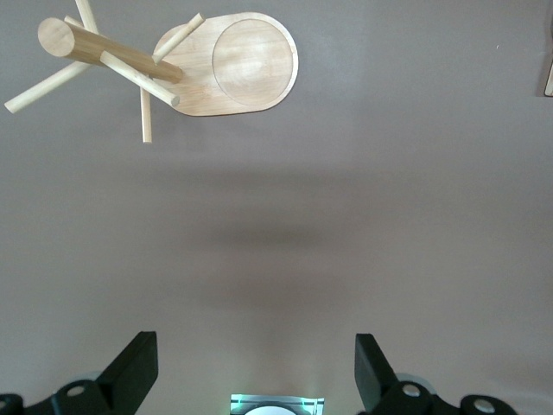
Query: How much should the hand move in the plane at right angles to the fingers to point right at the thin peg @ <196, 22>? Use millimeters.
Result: Left 79 mm and up 248 mm
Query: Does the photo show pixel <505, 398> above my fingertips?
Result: No
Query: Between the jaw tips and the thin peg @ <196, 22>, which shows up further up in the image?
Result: The thin peg @ <196, 22>
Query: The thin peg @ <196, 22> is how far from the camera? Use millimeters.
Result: 357 mm
